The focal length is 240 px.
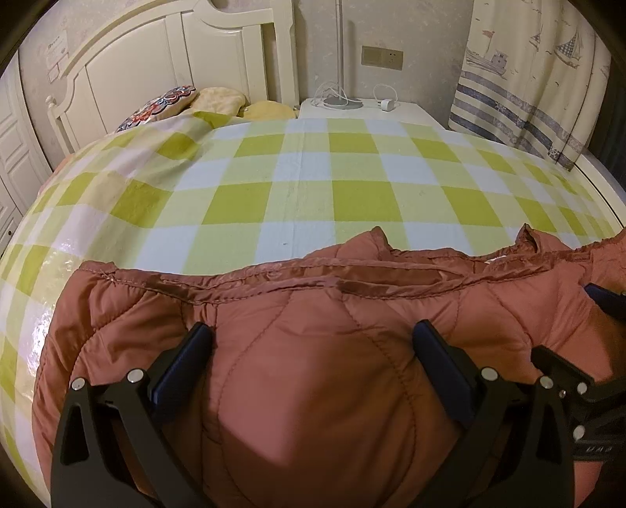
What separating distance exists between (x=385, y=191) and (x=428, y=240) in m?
0.065

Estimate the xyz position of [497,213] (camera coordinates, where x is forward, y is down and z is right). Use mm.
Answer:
(196, -47, 196)

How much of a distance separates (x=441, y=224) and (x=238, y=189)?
193 millimetres

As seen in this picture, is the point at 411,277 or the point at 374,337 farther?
the point at 411,277

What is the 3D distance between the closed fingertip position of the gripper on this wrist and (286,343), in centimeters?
3.3

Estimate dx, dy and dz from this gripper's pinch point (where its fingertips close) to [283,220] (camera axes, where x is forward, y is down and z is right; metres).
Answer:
(0.065, -0.066, -0.023)

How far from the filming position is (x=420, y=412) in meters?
0.084

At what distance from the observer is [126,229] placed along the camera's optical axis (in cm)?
18.7

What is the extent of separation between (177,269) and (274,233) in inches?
3.26

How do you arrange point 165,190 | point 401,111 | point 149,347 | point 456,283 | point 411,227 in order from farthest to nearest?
point 401,111 > point 165,190 > point 411,227 > point 456,283 > point 149,347

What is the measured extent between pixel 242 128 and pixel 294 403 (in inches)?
14.10

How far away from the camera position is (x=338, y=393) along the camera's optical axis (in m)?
0.085

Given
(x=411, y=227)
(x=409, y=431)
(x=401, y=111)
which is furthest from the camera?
(x=401, y=111)

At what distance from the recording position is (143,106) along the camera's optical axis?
0.658m

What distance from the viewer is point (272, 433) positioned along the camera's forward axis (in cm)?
7.4

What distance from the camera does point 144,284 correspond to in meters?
0.118

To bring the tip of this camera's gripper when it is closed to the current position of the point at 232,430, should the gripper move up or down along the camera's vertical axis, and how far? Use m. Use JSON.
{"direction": "down", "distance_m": 0.037}

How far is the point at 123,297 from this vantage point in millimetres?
111

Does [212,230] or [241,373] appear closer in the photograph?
[241,373]

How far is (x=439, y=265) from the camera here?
134 mm

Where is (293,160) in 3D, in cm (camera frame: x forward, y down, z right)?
(25.0, -10.7, -2.0)

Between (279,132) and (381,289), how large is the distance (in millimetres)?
272

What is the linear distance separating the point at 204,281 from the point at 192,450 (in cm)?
9.4

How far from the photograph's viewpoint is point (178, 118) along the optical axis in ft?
0.965

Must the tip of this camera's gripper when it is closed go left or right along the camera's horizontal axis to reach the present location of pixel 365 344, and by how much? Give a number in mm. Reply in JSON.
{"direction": "right", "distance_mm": 24}

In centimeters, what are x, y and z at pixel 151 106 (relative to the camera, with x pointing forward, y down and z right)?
(55.6, -51.0, -53.9)
